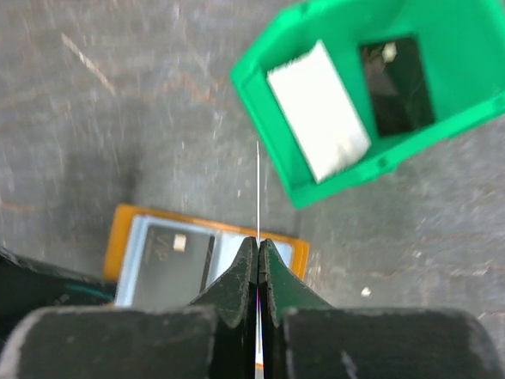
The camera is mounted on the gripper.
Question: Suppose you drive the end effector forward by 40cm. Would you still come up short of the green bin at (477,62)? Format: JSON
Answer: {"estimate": false}

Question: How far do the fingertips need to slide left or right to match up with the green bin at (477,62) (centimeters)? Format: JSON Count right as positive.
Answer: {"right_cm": 17}

